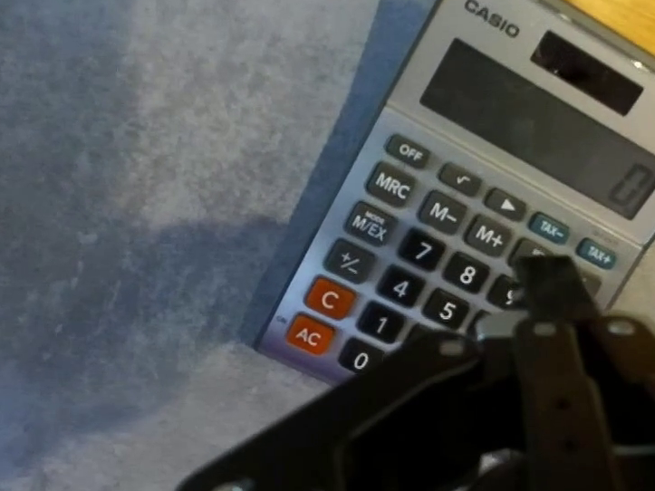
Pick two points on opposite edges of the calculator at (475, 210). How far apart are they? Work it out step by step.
Physical size ≈ 10.3 cm
Opposite edges: (360, 144), (619, 294)
Apparent size = sqrt((619 - 360)^2 + (294 - 144)^2) = 299 px
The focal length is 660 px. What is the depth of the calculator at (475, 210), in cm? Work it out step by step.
Distance from the camera = focal length * physical size / apparent size = 660 * 10.3 / 299 = 22.7 cm
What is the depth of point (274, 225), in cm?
22.5
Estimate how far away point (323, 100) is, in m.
0.22
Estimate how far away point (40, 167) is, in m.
0.21
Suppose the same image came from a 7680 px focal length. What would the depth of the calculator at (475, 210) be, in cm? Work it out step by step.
Distance from the camera = focal length * physical size / apparent size = 7680 * 10.3 / 299 = 264.6 cm
